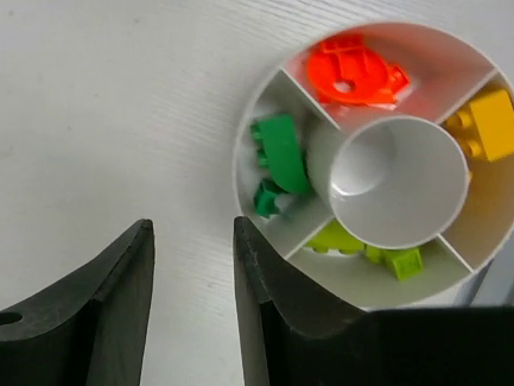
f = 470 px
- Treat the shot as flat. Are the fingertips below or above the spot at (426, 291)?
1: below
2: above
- 2
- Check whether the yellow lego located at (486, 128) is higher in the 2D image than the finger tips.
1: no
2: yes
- 2
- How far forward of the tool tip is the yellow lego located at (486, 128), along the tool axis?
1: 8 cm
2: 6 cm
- 1
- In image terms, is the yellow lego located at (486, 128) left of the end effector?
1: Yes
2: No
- 2
